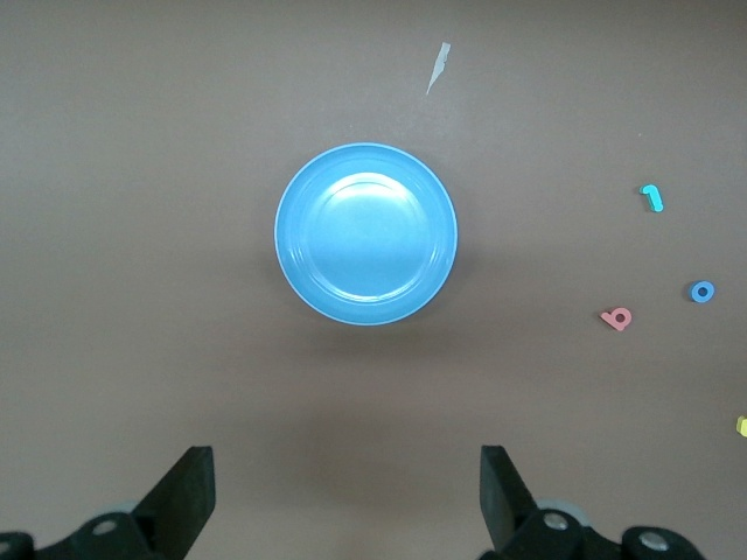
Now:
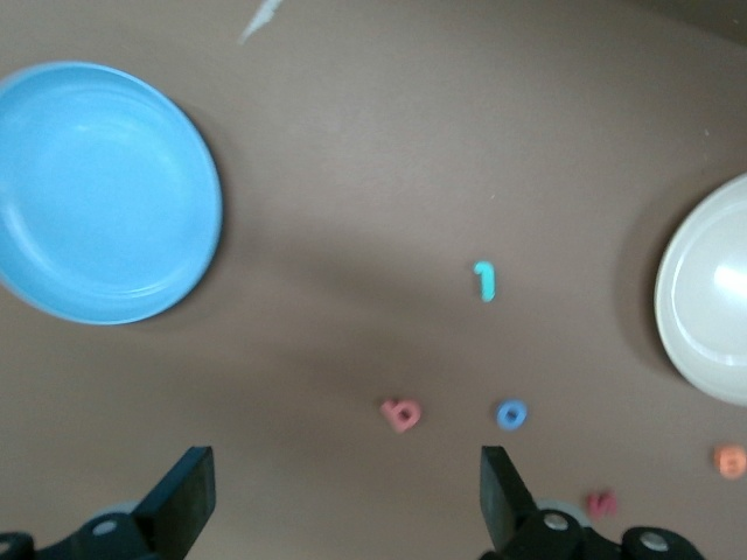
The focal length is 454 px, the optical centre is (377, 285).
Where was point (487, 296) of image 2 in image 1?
[657, 209]
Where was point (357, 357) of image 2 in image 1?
[571, 287]
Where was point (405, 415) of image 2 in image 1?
[621, 317]
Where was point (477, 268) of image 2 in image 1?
[644, 191]
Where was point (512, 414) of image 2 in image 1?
[703, 290]
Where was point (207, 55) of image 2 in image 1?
[405, 110]
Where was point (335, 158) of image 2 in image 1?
[515, 148]
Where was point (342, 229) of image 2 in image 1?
[535, 197]
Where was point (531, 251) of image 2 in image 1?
[681, 163]
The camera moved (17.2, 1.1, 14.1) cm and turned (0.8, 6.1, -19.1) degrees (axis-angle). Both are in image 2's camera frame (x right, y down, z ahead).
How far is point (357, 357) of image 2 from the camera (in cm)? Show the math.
Same point in image 1: (571, 287)
Lens distortion: small
Corrected for the turn = (571, 287) rotated by (-0.8, -6.1, 19.1) degrees = (505, 346)
Parallax in x = 505 - 357 = 148 px
Pixels from centre = 505 - 377 = 128 px
Depth = (focal length * move right - pixels from centre * move ahead) / parallax = (454 * 17.2 - 128 * 14.1) / 148 = (7808.8 - 1804.8) / 148 = 6004 / 148 = 40.6 cm
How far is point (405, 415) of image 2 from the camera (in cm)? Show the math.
Same point in image 1: (621, 317)
Lens distortion: small
Corrected for the turn = (621, 317) rotated by (-0.8, -6.1, 19.1) degrees = (540, 388)
Parallax in x = 540 - 405 = 135 px
Pixels from centre = 540 - 377 = 163 px
Depth = (focal length * move right - pixels from centre * move ahead) / parallax = (454 * 17.2 - 163 * 14.1) / 135 = (7808.8 - 2298.3) / 135 = 5510.5 / 135 = 40.8 cm
